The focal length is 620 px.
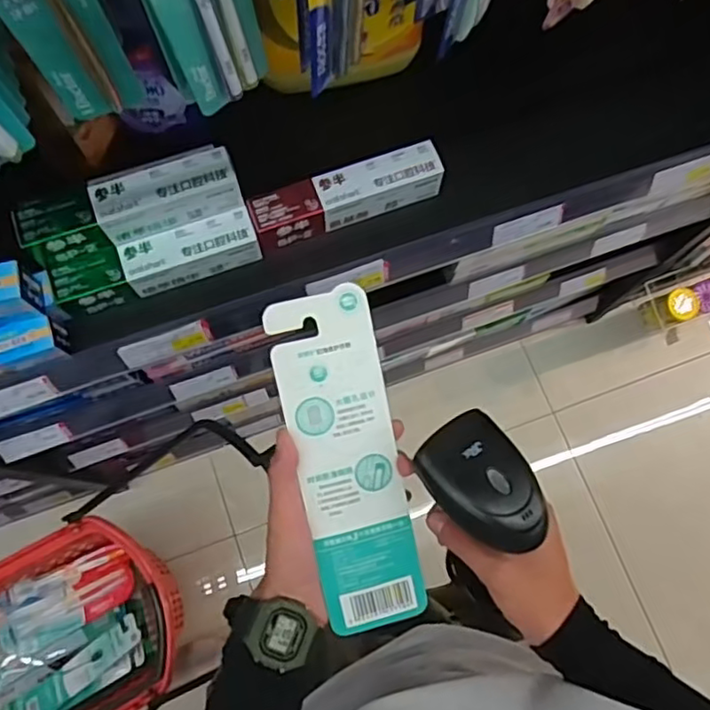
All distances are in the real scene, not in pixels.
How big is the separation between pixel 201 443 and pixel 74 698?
0.512 m

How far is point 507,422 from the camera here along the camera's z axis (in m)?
1.541

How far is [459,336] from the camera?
4.162 ft

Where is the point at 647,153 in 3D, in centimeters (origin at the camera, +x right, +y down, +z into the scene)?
(44.1, -30.3, 94.3)

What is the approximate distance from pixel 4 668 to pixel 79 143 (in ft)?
2.923

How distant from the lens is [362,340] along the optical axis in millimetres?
415

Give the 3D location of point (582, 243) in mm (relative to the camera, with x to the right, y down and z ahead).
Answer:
(358, -175, 981)

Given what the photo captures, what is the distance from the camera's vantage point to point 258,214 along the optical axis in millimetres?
696

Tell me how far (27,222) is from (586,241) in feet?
2.530

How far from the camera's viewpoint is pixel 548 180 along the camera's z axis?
3.234 ft

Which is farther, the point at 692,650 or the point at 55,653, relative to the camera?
the point at 692,650

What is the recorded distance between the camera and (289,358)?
0.408 m

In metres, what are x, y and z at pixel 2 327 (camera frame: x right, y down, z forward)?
(-0.366, -0.028, 0.647)

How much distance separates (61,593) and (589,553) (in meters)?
1.118

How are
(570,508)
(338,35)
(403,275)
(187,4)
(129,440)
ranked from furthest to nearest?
(570,508) → (129,440) → (403,275) → (338,35) → (187,4)

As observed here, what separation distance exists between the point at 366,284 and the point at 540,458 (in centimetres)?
92.9

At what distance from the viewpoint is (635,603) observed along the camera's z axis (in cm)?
138.3

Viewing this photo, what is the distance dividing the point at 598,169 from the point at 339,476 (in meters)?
0.772

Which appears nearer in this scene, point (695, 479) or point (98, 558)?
point (98, 558)

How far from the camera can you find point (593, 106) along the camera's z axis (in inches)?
36.61

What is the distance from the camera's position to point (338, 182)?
2.331 ft

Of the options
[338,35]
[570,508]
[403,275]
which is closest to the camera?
[338,35]

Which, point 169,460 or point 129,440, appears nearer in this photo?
point 129,440
